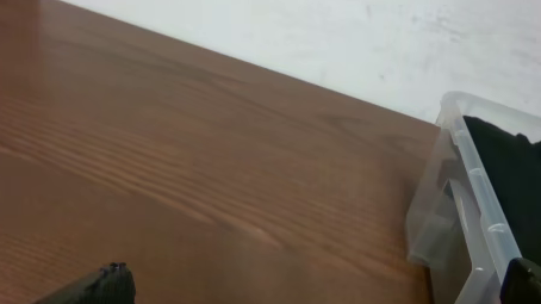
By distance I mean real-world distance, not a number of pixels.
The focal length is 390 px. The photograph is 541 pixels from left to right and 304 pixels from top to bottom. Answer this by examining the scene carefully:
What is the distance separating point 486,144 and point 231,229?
0.700ft

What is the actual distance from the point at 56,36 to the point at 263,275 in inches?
18.03

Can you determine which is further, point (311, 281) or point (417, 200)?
point (417, 200)

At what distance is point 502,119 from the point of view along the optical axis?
0.332 m

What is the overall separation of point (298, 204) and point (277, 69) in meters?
0.306

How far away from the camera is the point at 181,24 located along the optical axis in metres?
0.628

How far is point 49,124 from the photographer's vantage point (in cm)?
39.7

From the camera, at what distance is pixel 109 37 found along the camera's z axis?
0.588 meters

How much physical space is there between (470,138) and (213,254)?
20.9cm

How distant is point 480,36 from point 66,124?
0.521 m

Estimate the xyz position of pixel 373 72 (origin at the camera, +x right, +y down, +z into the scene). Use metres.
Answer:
(0.158, -0.122, 0.576)

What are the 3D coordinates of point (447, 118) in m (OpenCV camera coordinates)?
(0.141, -0.027, 0.295)

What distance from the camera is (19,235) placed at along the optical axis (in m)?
0.289

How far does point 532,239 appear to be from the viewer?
0.674 ft

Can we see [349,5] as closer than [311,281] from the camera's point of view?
No

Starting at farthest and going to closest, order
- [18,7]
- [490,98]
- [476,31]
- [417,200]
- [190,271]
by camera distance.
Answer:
[18,7] → [490,98] → [476,31] → [417,200] → [190,271]

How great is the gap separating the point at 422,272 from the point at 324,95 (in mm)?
322

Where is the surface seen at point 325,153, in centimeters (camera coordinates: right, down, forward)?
(6.7, 0.1, 45.9)

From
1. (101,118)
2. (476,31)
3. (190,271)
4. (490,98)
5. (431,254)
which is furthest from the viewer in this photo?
(490,98)

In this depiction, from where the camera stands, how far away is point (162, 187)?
356 mm

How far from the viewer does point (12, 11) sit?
23.21 inches

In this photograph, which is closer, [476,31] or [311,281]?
[311,281]

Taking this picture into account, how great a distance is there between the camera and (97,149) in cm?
37.9
